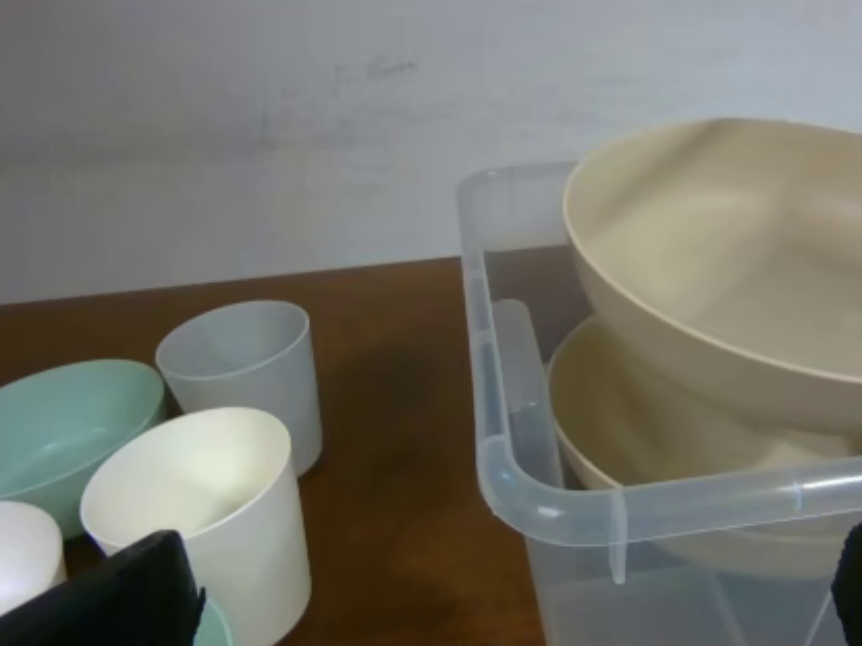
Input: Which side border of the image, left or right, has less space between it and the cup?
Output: Left
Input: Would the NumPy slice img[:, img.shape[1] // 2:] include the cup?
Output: No
